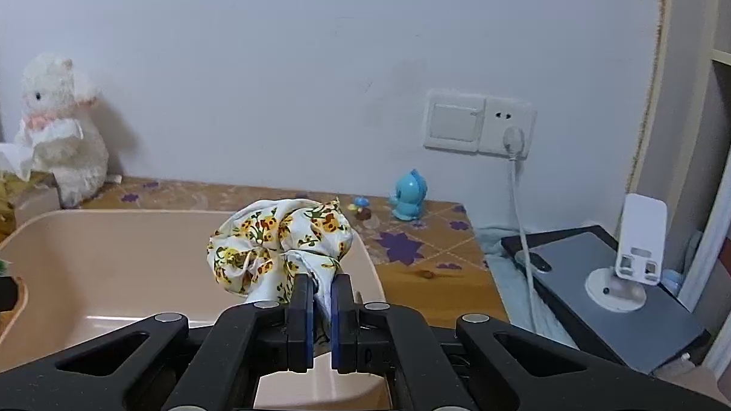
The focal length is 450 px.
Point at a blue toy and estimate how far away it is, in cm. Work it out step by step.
Location: (410, 187)
Edge pixels: (401, 219), (414, 169)
Apparent size = sqrt((414 - 401)^2 + (219 - 169)^2) = 52 px
Physical size: about 7.5 cm
Distance = focal length * physical size / apparent size = 450 * 7.5 / 52 = 64.9 cm
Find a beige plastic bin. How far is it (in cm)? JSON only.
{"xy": [95, 271], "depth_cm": 39.1}
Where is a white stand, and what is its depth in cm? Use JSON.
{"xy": [614, 293], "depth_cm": 51.4}
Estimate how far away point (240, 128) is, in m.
0.696
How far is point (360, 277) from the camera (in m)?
0.319
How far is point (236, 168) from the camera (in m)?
0.723
